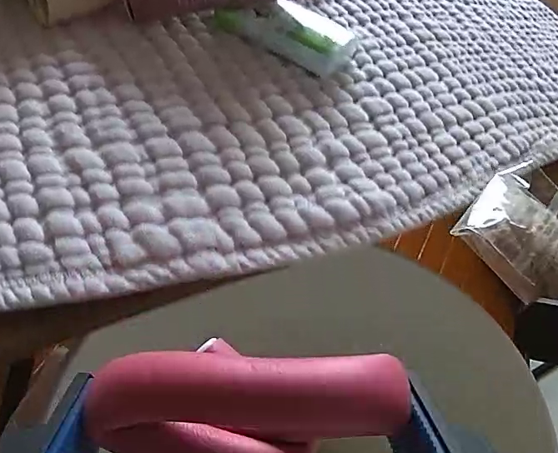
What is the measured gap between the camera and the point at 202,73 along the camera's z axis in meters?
0.21

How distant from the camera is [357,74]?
24.0 cm

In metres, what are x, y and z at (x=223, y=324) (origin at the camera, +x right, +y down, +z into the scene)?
(-0.028, 0.049, 0.255)

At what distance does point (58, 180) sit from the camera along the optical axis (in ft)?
0.53

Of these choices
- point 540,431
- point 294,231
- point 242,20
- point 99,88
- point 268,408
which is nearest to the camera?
point 268,408

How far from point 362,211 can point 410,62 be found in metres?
0.12

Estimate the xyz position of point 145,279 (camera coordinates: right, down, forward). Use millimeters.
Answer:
(-40, 16, 150)

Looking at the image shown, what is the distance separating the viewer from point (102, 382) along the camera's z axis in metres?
0.10

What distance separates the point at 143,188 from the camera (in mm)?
169

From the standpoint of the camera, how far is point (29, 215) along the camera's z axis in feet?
0.50

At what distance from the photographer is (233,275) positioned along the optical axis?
0.16m

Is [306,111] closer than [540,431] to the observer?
Yes

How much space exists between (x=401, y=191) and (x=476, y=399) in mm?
168

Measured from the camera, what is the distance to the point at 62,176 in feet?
0.54

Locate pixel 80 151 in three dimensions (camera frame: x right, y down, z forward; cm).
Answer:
(-7.0, -2.8, 17.2)

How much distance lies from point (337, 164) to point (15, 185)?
11.9 cm

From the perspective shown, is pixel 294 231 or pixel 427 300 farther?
pixel 427 300

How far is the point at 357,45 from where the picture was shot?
0.805 feet

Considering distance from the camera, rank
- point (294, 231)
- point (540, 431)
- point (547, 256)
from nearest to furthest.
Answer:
1. point (547, 256)
2. point (294, 231)
3. point (540, 431)

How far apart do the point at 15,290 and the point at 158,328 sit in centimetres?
10.8

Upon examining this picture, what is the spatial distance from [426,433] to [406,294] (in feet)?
0.67

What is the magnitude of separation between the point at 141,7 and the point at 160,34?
0.055ft

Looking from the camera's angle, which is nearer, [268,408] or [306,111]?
[268,408]
